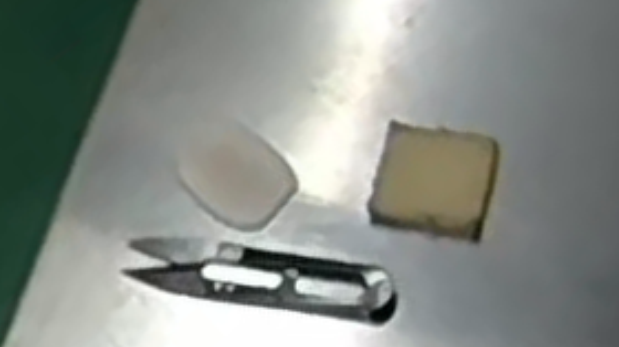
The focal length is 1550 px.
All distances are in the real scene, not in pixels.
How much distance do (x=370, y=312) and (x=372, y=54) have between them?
12.1cm

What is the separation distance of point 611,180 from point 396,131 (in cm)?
8.8

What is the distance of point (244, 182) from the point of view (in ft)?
2.047

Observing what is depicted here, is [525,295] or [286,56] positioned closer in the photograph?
[525,295]

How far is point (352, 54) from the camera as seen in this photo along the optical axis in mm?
655

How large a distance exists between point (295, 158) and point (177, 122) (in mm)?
50

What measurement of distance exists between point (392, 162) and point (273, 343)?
0.283 feet

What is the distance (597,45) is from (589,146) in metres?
0.052

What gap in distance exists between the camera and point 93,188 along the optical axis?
0.624m

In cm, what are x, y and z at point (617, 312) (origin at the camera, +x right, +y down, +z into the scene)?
(11.8, 5.4, 58.9)

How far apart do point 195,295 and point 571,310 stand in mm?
144

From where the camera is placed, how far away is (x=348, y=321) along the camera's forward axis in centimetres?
59.1

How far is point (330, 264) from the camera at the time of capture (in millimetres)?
602

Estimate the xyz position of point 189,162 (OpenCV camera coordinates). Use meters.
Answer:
(-0.048, -0.005, 0.628)

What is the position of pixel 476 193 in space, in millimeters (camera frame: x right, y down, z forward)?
(65, 8, 608)

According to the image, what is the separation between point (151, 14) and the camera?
2.166 ft

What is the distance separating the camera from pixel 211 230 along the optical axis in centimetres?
61.4

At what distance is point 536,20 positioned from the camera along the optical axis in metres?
0.659

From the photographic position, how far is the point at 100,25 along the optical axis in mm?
708

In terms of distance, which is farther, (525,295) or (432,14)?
(432,14)
